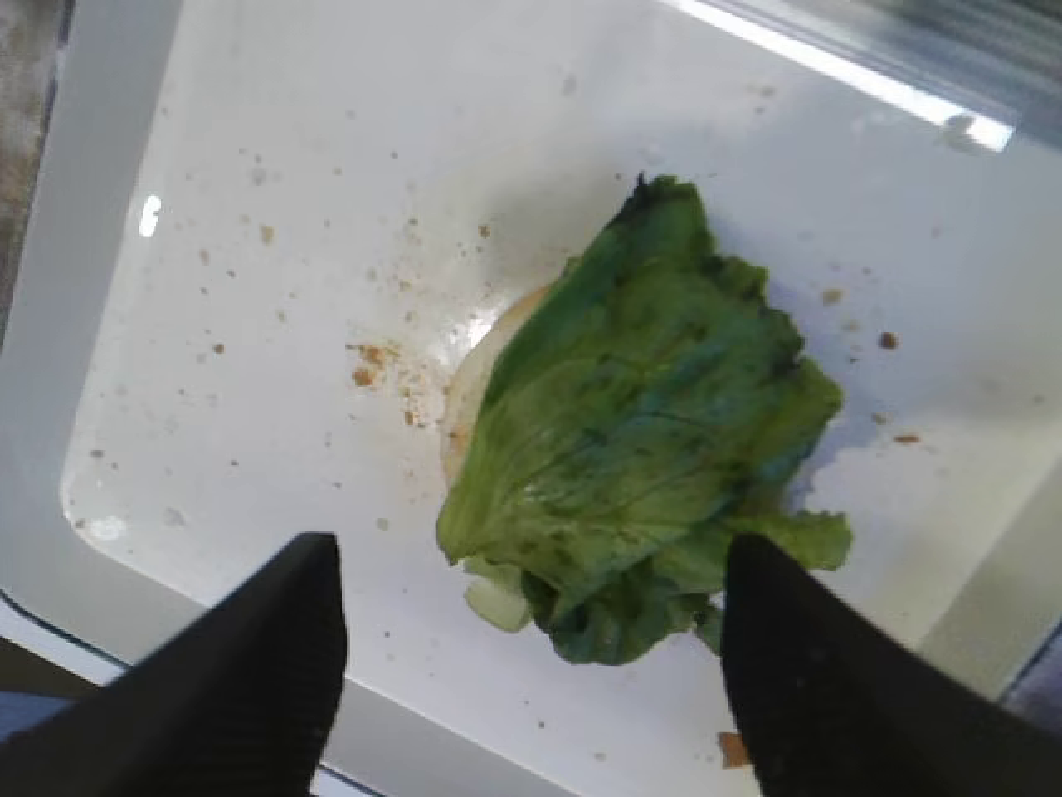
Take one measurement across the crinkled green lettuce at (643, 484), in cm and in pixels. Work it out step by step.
Actual span: about 8.0 cm
Edges: (533, 614), (787, 317)
Span in pixels = sqrt((787 - 533)^2 + (614 - 317)^2) = 391 px
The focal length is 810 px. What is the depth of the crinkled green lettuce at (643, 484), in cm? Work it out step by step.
Distance = focal length * actual span / span in pixels = 810 * 8.0 / 391 = 16.6 cm
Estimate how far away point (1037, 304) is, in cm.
18.2
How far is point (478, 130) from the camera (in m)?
0.191
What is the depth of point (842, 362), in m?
0.192
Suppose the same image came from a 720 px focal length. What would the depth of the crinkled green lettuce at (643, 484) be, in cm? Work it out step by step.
Distance = focal length * actual span / span in pixels = 720 * 8.0 / 391 = 14.7 cm
